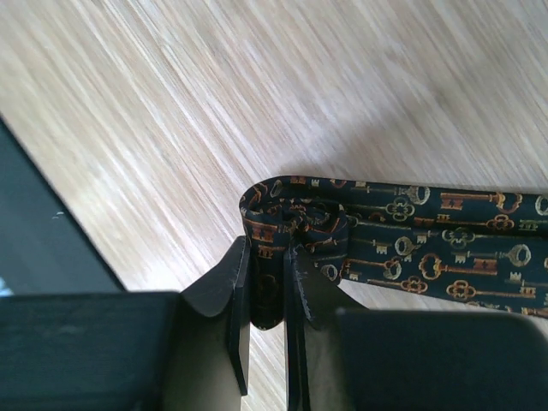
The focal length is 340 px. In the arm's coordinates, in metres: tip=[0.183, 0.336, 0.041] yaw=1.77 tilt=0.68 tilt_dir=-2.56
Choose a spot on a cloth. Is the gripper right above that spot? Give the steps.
Cloth: pixel (471, 247)
Where the gripper would land: (286, 225)
Error right in the picture: about 0.083 m
Error up in the picture: about 0.004 m
Picture right, in the arm's axes = (cos(yaw), sin(yaw)) = (cos(1.77), sin(1.77)) = (-0.198, 0.980)
Picture up, in the arm's axes = (-sin(yaw), cos(yaw)) = (-0.980, -0.198)
Move = error right * picture right + error up * picture up = 0.083 * (-0.198, 0.980) + 0.004 * (-0.980, -0.198) = (-0.020, 0.081) m
Goal = tip + move = (0.183, 0.336) + (-0.020, 0.081) = (0.163, 0.417) m
Length of the move = sqrt((-0.020)^2 + 0.081^2) = 0.083 m
Lined up (within 0.02 m)? 0.083 >= 0.02, so no
